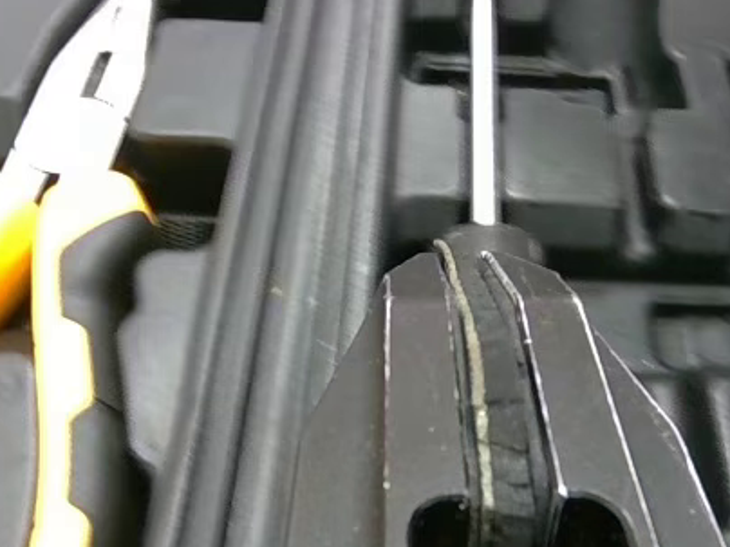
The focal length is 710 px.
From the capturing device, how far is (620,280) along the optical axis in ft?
0.408

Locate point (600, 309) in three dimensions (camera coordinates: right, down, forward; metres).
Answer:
(0.041, 0.006, 0.121)

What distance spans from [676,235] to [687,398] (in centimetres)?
3.0

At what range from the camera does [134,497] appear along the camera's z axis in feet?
0.321

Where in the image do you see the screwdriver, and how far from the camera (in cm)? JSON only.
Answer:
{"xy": [481, 100], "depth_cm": 13.5}

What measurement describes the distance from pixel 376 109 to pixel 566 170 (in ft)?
0.117

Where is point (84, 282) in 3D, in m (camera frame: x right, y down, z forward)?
(-0.043, 0.001, 0.113)

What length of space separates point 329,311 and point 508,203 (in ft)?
0.122

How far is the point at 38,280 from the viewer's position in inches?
4.53

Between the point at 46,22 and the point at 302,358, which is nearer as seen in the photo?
the point at 302,358

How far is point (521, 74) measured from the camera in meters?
0.155

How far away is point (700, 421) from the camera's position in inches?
4.07

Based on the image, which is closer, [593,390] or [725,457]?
[593,390]

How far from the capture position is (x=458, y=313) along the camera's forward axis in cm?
7.2

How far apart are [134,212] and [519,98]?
73mm

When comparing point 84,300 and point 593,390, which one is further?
point 84,300

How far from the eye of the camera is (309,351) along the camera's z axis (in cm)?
10.5

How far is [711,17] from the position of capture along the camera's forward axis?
0.146 meters
